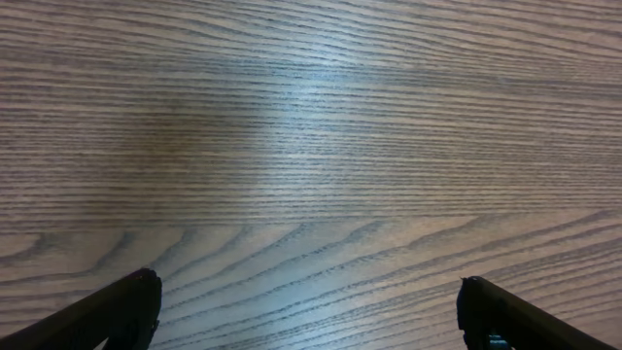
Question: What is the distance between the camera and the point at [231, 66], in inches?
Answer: 6.5 inches

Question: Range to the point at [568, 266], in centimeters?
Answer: 23.0 centimeters

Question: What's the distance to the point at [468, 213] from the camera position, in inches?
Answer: 8.1 inches

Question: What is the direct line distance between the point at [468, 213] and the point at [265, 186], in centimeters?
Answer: 13.4 centimeters

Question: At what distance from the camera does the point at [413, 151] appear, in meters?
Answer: 0.193 meters

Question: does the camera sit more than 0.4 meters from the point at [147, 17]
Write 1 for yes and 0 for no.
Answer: 0

